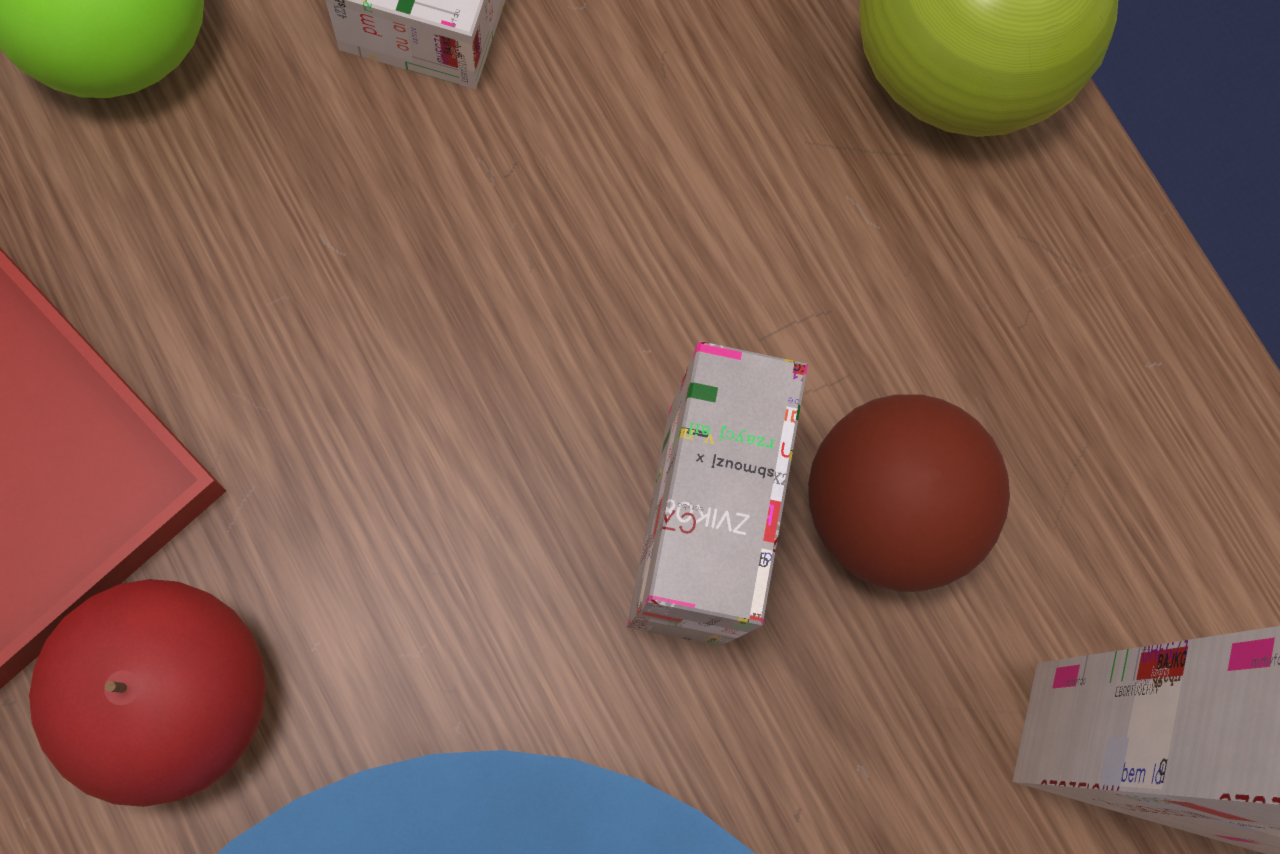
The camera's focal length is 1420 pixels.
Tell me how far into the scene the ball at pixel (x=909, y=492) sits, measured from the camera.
roughly 38.0 centimeters

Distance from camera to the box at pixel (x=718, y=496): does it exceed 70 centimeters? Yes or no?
no

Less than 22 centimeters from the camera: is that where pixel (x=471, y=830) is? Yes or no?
no

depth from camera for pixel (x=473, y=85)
roughly 45.2 centimeters

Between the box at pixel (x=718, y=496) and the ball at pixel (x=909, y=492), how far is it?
roughly 6.0 centimeters

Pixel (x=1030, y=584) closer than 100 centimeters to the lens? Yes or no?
yes

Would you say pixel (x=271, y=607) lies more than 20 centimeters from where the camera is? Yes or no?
yes

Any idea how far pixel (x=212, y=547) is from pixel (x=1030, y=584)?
roughly 24.6 centimeters

